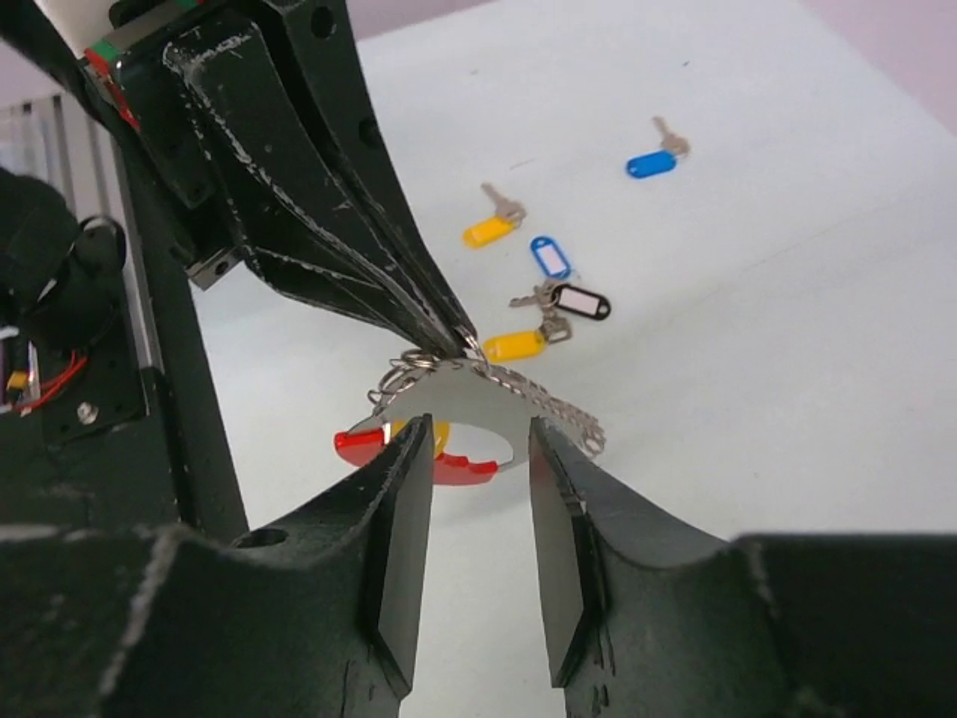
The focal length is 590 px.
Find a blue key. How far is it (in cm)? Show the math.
Position in the image: (655, 163)
Opposite edges: (627, 170), (675, 158)
Size in pixels = √((675 − 627)² + (170 − 158)²) = 49 px
True size ≈ 4.7 cm
Depth = focal length × true size / size in pixels = 590 × 4.7 / 49 = 56.6 cm
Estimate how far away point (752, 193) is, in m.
0.517
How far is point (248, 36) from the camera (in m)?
0.140
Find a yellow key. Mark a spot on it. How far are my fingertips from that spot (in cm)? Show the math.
Where the fingertips would meet: pixel (480, 429), depth ≈ 14.9 cm
Yellow key: pixel (489, 231), depth ≈ 50.2 cm
Forward = object depth − fingertip depth = 50.2 − 14.9 = 35.3 cm
Right of the fingertips ≈ 0.5 cm
Down from the fingertips ≈ -13.0 cm
Distance = √(forward² + right² + down²) = √(35.3² + 0.5² + (-13.0)²) = 37.6 cm
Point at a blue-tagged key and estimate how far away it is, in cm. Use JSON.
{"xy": [546, 250], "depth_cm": 49.2}
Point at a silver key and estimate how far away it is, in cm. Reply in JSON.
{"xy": [510, 210], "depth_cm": 51.4}
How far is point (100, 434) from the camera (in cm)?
42.7
